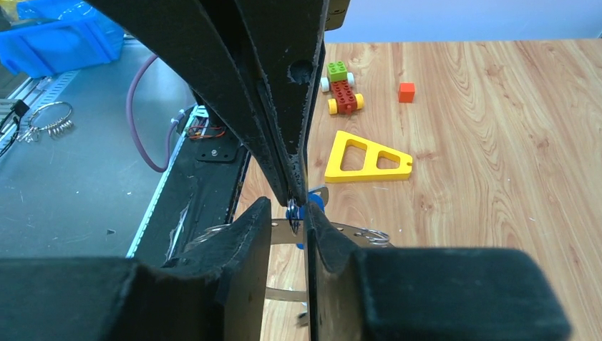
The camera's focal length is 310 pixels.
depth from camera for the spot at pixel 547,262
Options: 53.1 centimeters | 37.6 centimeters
37.6 centimeters
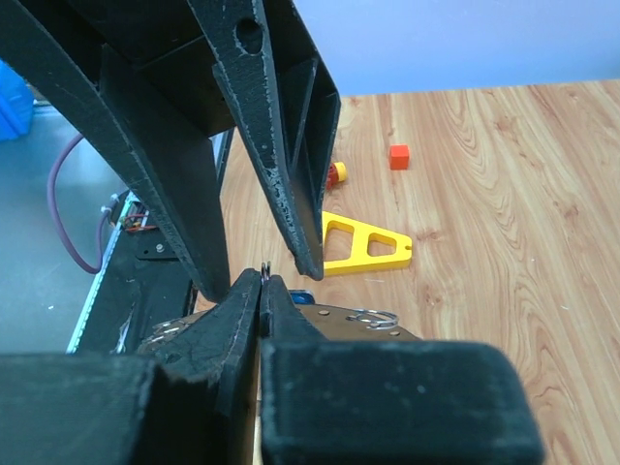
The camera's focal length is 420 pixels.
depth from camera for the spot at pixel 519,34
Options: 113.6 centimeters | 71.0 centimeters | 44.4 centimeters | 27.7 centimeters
71.0 centimeters
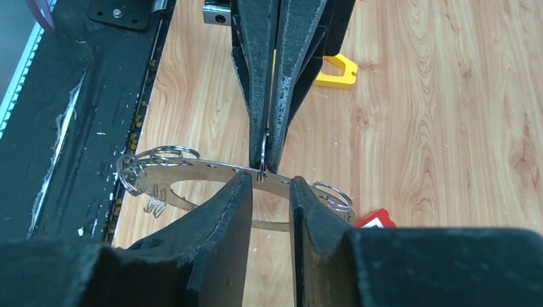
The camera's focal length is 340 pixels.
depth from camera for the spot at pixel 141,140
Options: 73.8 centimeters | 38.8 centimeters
38.8 centimeters
